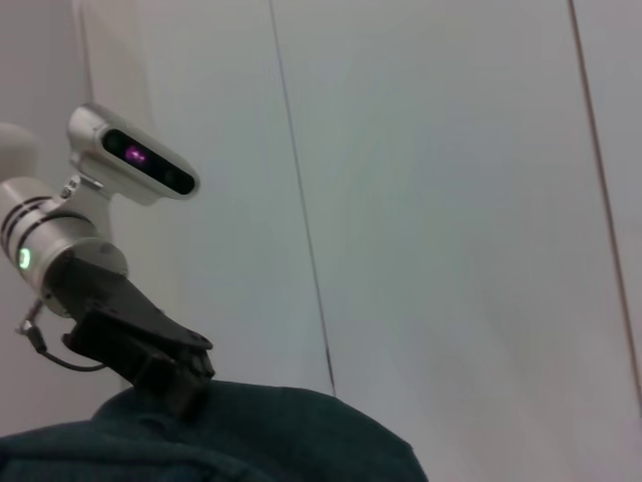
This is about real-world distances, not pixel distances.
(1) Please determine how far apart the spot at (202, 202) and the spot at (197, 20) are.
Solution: Straight line: 26.7cm.
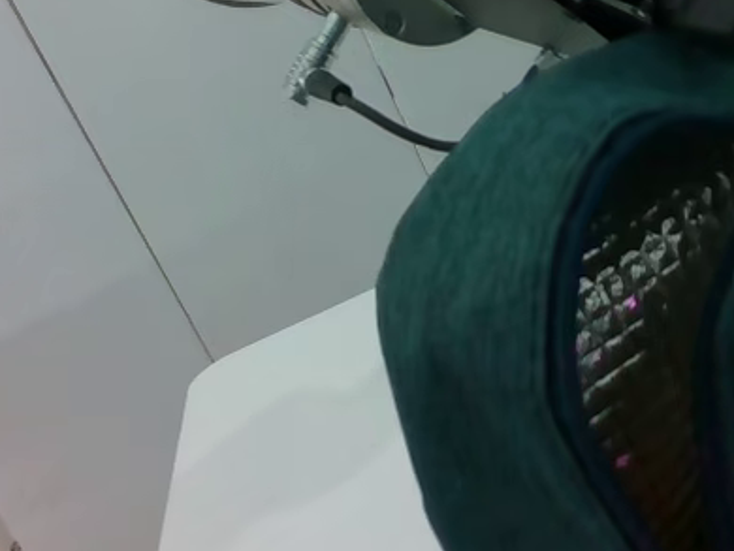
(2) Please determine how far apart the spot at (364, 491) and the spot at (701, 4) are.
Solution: Straight line: 33.4cm.
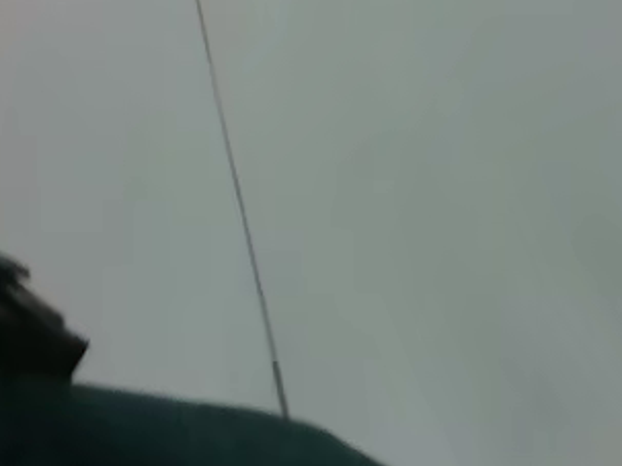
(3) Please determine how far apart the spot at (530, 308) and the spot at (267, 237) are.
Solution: Straight line: 18.8cm.
